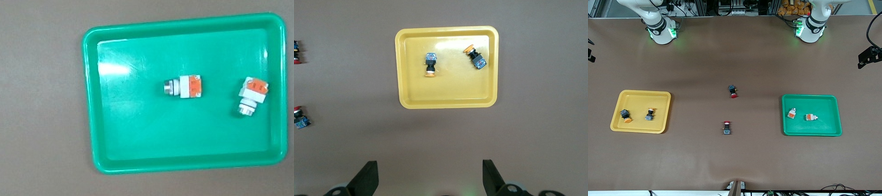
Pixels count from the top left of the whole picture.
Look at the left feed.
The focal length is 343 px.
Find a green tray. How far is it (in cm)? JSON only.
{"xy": [129, 123], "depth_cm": 61.5}
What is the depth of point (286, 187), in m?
0.622
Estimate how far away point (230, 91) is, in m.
0.598
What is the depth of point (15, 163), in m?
0.636
